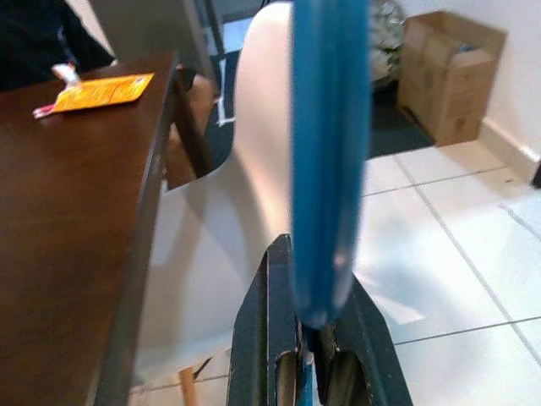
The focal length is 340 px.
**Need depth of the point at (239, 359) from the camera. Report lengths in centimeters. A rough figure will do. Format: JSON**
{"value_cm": 7}

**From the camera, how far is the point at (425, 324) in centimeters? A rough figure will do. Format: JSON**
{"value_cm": 88}

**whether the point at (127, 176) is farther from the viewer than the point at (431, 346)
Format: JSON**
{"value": false}

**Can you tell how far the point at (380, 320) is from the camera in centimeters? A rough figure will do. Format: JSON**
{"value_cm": 7}

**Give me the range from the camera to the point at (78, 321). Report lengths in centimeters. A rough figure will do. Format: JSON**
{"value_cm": 24}

